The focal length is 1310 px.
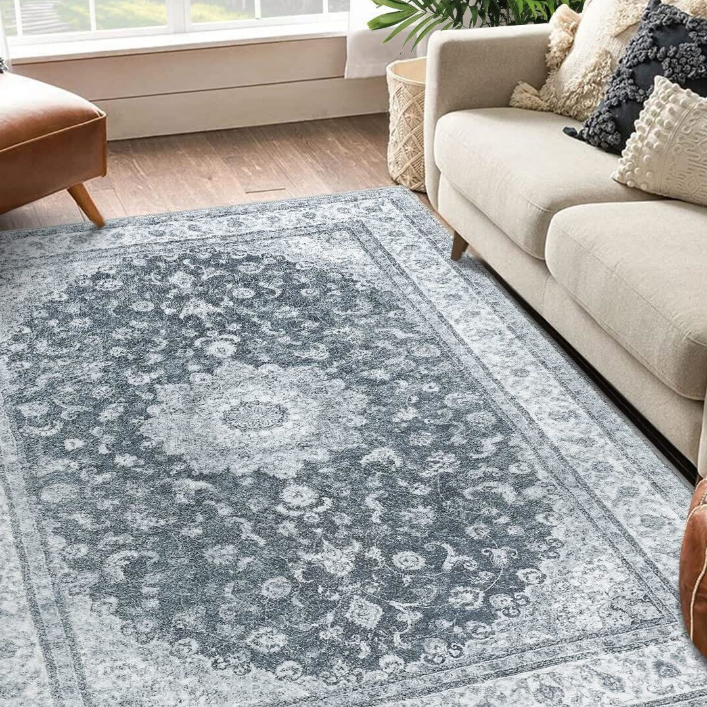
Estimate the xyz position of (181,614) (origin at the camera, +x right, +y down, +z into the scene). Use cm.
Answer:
(-32, 48, 243)

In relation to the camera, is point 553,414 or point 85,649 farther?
point 553,414

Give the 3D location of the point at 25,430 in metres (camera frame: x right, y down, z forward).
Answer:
(-0.75, 0.18, 2.99)

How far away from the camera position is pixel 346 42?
4893 mm

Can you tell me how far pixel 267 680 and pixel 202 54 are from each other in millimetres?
3031

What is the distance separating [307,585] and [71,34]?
288cm

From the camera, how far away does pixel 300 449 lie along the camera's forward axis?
9.60ft

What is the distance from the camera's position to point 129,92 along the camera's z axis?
475 centimetres

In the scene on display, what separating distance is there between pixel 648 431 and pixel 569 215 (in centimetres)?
53

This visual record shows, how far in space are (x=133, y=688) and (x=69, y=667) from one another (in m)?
0.13

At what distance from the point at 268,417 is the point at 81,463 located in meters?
0.44

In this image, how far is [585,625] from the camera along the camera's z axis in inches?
94.8

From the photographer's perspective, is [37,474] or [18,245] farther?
[18,245]

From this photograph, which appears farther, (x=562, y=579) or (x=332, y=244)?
(x=332, y=244)

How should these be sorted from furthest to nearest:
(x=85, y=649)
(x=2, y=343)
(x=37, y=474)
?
(x=2, y=343), (x=37, y=474), (x=85, y=649)

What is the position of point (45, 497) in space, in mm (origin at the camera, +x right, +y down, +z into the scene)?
(-650, 305, 2760)

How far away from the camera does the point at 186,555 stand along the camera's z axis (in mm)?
2584

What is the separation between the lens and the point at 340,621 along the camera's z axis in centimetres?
241

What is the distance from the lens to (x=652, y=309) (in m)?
2.69

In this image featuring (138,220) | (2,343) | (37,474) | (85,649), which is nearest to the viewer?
(85,649)

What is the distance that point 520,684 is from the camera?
227 cm

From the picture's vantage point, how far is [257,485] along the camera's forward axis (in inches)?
110

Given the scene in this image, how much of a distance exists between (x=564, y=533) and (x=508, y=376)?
2.11 ft
